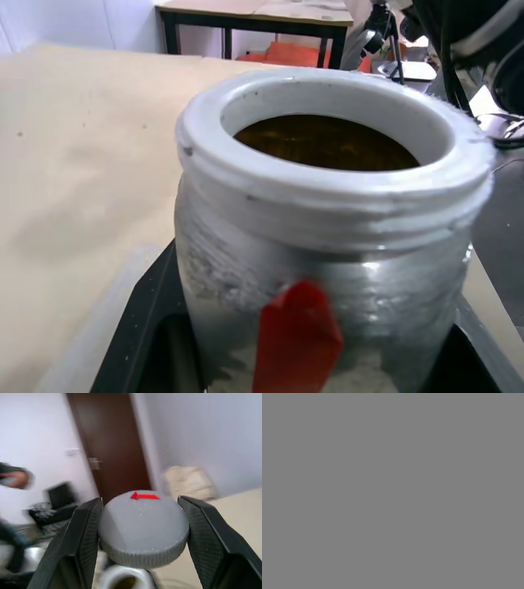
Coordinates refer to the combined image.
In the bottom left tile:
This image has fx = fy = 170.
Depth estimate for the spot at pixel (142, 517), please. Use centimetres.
8.6 cm
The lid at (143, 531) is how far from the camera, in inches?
3.1 in
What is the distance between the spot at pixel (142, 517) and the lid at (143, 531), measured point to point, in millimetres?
9 mm
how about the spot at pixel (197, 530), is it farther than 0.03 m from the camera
yes
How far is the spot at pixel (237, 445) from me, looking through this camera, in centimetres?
79.6 cm
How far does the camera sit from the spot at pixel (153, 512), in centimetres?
8.8 cm
